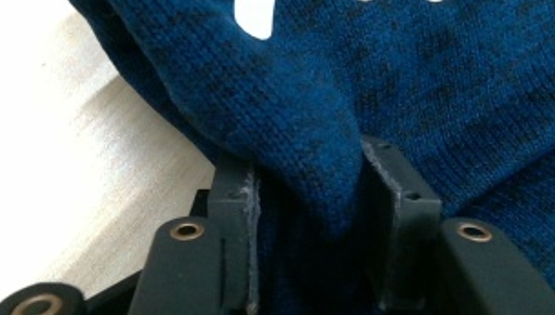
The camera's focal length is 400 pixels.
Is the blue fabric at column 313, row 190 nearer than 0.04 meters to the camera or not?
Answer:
No
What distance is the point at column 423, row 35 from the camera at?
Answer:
0.11 meters
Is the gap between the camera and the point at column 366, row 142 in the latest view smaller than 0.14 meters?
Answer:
Yes
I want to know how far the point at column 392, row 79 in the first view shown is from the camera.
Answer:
0.11 meters
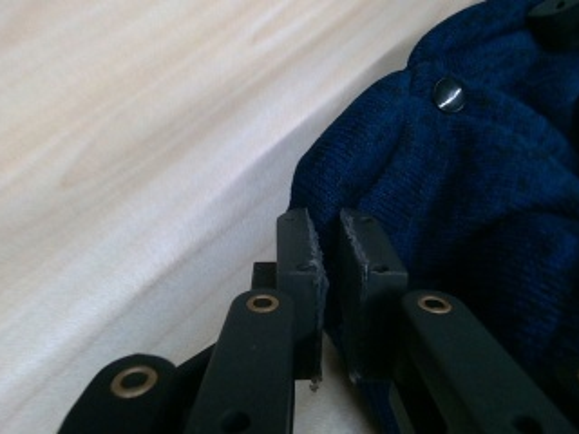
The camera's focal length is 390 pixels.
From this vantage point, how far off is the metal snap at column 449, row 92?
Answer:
0.11 meters
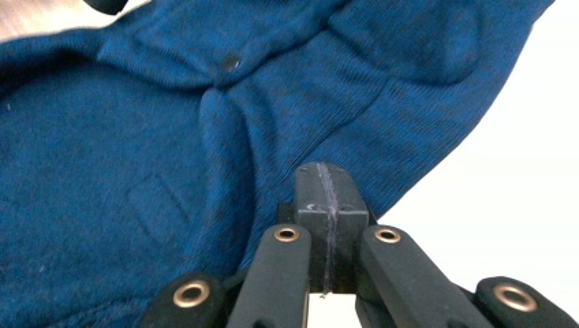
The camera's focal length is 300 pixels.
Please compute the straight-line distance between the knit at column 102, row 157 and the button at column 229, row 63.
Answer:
0.09 meters
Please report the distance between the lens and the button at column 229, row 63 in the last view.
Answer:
0.17 meters
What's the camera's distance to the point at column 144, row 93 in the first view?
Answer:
0.10 meters
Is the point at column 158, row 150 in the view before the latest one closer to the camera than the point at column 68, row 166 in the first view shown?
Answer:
No
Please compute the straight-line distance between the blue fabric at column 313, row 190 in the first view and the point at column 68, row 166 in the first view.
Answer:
0.07 meters
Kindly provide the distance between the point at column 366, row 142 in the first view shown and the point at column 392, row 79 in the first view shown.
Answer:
0.02 meters
